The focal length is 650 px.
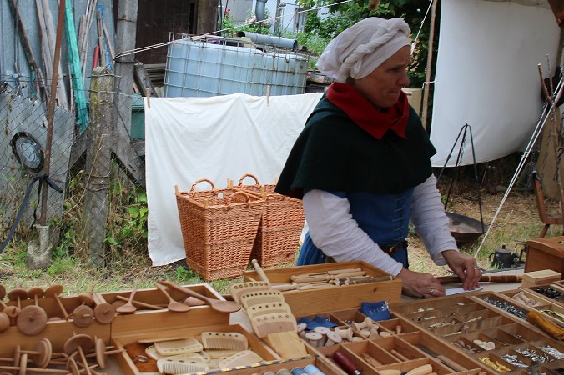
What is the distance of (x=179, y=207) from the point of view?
570cm

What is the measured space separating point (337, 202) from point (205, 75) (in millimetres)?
5454

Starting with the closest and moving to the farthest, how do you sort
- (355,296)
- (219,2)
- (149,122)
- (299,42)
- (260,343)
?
1. (260,343)
2. (355,296)
3. (149,122)
4. (219,2)
5. (299,42)

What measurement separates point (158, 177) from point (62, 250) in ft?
3.43

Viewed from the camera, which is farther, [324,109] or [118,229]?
[118,229]

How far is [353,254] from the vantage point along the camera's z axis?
248 cm

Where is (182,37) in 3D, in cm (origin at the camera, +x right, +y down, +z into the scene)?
(-136, -205, 873)

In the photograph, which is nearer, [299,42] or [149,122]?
[149,122]

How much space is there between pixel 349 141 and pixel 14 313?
1326mm

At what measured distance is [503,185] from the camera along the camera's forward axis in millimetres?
9564

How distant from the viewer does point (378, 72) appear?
7.95 ft

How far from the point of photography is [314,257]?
9.13 feet

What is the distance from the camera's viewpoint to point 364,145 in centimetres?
249

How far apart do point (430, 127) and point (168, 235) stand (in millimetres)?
4027

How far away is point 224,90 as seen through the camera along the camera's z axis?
764 centimetres

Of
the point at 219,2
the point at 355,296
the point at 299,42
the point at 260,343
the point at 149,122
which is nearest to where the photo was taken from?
the point at 260,343

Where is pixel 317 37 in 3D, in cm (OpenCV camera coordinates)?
(66, -285, 1233)

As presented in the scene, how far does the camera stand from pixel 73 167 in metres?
5.93

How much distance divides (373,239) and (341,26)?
26.9 feet

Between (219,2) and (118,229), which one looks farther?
(219,2)

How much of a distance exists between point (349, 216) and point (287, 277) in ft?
1.20

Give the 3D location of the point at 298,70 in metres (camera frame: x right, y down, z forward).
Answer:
(0.19, -1.44, 8.00)

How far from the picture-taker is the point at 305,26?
11412mm
